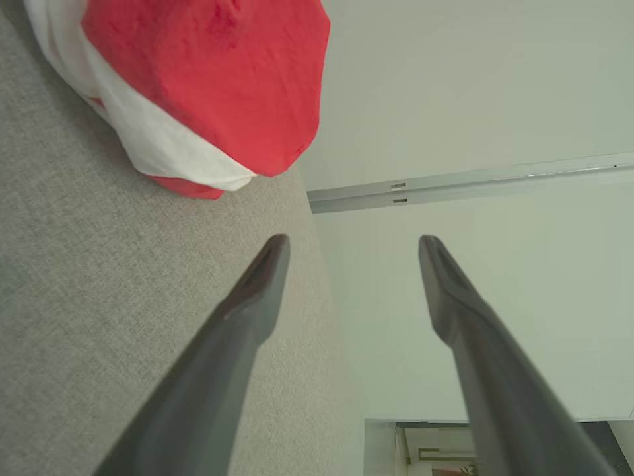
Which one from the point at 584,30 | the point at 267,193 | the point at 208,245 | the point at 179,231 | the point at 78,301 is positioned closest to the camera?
the point at 78,301

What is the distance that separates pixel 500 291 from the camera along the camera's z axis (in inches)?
34.03

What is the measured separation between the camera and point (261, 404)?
265mm

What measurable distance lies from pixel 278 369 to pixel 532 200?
28.07 inches

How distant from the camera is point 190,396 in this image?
2.42 inches

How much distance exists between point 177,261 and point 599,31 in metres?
0.78

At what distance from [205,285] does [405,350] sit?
0.99 meters

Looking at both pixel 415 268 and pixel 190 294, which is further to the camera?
pixel 415 268

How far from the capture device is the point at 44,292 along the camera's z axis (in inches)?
5.23

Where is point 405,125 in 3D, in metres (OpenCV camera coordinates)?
(0.194, -0.245, 0.681)

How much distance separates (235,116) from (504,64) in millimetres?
637

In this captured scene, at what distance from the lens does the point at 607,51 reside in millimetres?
526

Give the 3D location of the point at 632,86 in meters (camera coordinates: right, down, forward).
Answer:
(0.611, -0.293, 0.545)

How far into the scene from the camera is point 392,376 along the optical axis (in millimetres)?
1154

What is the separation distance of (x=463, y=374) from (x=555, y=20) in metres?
0.74

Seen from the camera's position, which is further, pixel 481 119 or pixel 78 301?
pixel 481 119

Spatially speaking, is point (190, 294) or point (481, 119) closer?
point (190, 294)

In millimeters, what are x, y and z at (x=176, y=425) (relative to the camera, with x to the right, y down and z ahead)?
(-24, 32, 57)

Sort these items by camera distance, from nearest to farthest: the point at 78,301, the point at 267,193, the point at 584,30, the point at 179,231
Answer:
the point at 78,301, the point at 179,231, the point at 267,193, the point at 584,30

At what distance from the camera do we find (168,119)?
0.449 ft

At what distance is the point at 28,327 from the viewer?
0.13m

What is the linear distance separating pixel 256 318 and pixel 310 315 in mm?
314

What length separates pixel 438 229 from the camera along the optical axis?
803mm
